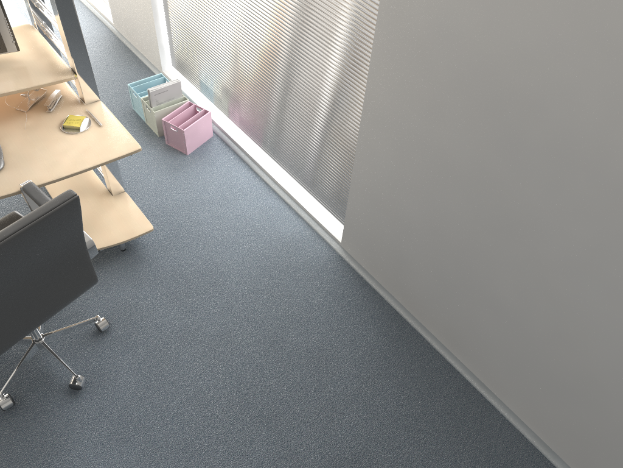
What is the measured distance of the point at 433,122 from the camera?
1987mm

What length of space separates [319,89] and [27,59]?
4.38 ft

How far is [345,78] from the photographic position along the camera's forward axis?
239 centimetres

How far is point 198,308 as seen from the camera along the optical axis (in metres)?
2.67

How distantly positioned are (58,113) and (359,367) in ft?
5.91

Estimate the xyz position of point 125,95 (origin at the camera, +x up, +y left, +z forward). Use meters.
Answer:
(0.96, 1.30, 3.78)

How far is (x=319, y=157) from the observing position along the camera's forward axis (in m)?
2.86

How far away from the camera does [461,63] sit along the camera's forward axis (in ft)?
5.80

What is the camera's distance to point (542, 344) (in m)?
2.05

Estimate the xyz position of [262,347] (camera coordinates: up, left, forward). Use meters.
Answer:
(-0.53, 0.23, 2.55)

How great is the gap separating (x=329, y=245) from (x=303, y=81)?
35.0 inches

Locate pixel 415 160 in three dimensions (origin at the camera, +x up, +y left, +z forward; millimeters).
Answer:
(293, -417, 2158)

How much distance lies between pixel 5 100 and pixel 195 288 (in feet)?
4.06

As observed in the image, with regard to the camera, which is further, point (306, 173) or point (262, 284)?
point (306, 173)

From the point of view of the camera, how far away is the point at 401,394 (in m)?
2.43

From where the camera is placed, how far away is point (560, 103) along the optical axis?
155 cm

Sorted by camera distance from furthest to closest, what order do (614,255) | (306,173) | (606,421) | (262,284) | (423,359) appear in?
(306,173) → (262,284) → (423,359) → (606,421) → (614,255)

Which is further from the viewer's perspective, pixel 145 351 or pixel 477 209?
pixel 145 351

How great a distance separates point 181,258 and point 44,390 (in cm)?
89

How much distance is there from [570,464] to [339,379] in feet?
3.32

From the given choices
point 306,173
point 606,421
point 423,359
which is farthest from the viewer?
point 306,173

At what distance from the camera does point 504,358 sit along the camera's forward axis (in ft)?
7.43

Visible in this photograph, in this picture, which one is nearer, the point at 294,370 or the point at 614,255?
the point at 614,255
